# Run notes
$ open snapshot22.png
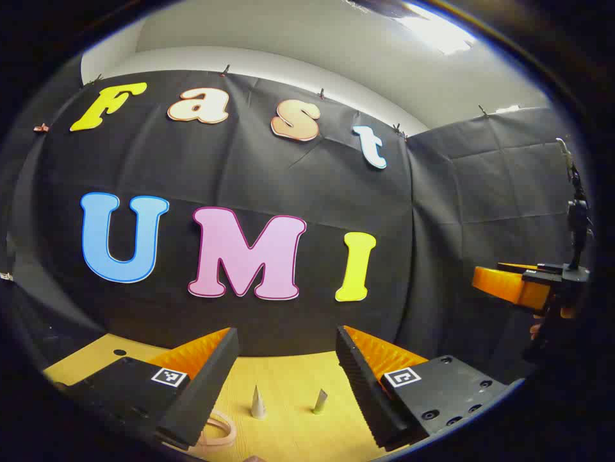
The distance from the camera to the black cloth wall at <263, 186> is 24.9in.
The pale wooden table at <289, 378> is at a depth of 21.1in.
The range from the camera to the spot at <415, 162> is 36.1in.
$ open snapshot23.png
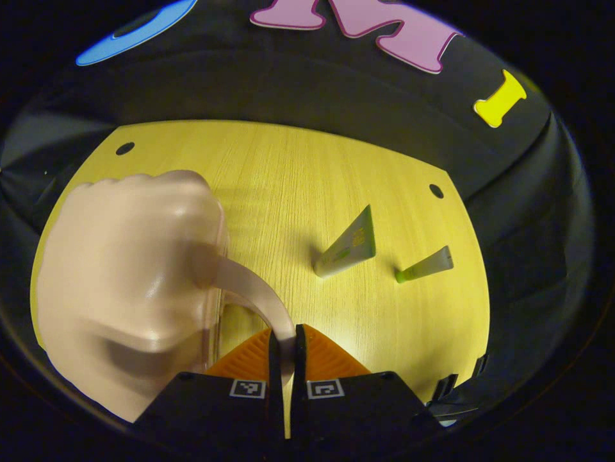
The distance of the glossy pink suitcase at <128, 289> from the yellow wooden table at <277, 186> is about 12.5in.
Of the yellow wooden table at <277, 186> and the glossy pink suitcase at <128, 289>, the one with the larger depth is the yellow wooden table.
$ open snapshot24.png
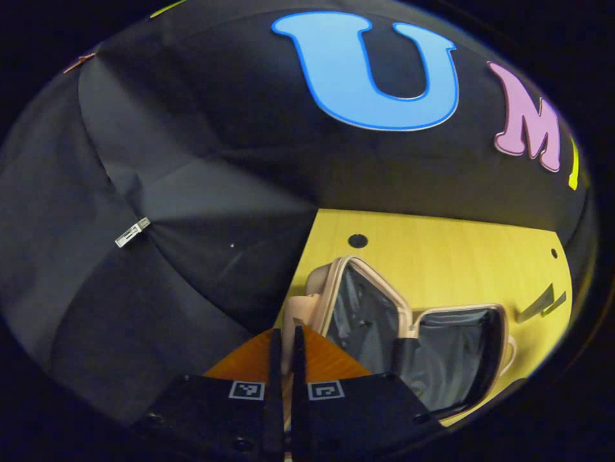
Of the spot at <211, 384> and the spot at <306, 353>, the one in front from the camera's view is the spot at <211, 384>.
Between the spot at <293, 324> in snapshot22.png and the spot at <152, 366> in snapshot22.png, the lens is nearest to the spot at <152, 366> in snapshot22.png.
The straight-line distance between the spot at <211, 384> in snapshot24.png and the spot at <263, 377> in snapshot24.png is 0.9in.
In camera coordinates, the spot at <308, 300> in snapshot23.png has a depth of 11.5in.
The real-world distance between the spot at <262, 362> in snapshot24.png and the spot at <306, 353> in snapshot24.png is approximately 1.0in.
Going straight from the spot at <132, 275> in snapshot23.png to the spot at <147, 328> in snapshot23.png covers 1.7in.
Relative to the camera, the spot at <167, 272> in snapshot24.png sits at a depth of 14.3in.
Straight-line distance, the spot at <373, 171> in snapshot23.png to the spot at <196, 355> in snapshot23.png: 20.1in.
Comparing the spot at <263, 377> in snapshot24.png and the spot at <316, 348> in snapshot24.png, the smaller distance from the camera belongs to the spot at <263, 377> in snapshot24.png.
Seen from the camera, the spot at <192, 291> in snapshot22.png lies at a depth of 21.0in.
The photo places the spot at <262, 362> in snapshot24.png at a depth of 3.1in.
